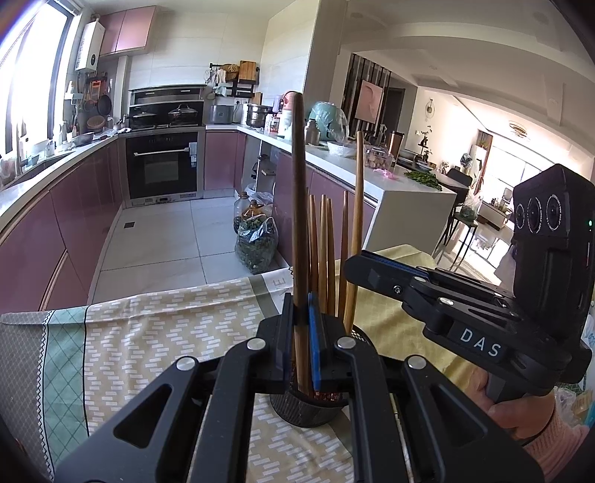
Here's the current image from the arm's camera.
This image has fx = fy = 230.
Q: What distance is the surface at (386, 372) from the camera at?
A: 2.7 inches
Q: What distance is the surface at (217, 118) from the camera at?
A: 80.5 inches
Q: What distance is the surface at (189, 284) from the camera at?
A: 50.8 inches
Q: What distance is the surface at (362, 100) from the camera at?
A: 125.2 inches
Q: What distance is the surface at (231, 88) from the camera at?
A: 87.3 inches
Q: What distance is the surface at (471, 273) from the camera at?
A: 94.1 inches
